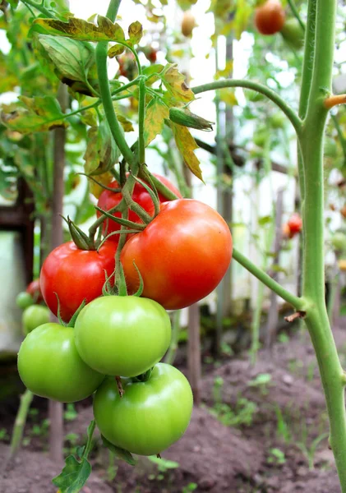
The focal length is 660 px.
Question: i need the depth for the red tomato at (179, 254)
Tell me briefly.
Answer: The camera is 42.1 centimetres from the red tomato at (179, 254).

Question: Tell me which of the tomato branch at (258, 89) and the green leaf at (80, 29) is more distant from the lens. Tell me briefly.
Answer: The tomato branch.

Question: quick check: the green tomato at (145, 411) or point (316, 126) closer to cam? Tell me briefly.
Answer: The green tomato at (145, 411) is in front.

Question: From where this photo was taken, how far away is the cluster of tomatoes at (126, 320)? Tell me briefly.
Answer: 39.3 centimetres from the camera.

Question: How far do you reckon the green tomato at (145, 411) is from the red tomato at (179, 254)? Tell me briefly.
Answer: About 10.2 centimetres apart.

Question: How far back from the lens is point (132, 407)? Tell me briefly.
Answer: Point (132, 407) sits about 41.8 centimetres away.

